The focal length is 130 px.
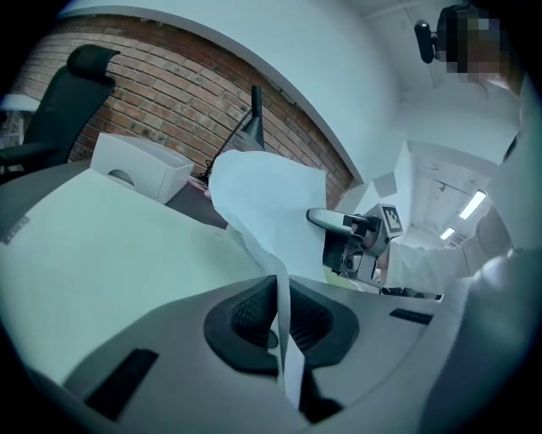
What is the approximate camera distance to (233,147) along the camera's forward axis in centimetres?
63.8

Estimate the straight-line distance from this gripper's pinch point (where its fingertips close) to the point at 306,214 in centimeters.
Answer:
12.4

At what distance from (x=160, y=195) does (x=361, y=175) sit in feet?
4.41

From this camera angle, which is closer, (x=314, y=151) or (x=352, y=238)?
(x=352, y=238)

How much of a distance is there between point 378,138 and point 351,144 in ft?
1.65

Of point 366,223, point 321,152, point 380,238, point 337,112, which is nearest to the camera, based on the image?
point 380,238

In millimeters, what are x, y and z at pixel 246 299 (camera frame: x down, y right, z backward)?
(51, -15, -69)

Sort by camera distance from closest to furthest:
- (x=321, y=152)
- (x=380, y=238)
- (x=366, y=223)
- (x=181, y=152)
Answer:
1. (x=380, y=238)
2. (x=366, y=223)
3. (x=181, y=152)
4. (x=321, y=152)

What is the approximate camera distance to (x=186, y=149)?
1.777ft

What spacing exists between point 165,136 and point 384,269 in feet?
3.03

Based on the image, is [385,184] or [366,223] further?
[385,184]

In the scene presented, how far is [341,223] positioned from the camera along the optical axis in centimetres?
19.3

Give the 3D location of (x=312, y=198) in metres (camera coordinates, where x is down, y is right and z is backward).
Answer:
(-0.029, 0.073, -0.222)

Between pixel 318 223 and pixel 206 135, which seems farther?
pixel 206 135

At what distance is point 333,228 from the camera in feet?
0.65

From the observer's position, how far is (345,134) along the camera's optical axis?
0.75 m

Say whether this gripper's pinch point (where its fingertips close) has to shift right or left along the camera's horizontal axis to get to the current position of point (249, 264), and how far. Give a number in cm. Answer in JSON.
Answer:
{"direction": "left", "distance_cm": 5.0}

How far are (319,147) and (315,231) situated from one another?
884 millimetres

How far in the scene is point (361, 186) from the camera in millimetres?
1083

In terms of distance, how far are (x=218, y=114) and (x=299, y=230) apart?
0.71m

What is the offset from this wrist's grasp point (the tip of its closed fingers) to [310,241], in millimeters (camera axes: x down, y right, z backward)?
(-11, 55, -94)

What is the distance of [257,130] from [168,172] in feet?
1.43

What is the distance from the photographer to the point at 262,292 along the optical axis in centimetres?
8.3

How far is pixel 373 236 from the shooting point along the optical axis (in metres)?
0.17

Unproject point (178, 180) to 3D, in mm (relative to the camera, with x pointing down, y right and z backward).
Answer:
(-83, -226, -265)

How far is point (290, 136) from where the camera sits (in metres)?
0.74

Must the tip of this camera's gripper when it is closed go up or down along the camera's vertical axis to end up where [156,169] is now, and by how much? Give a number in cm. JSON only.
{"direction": "up", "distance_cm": 13.9}
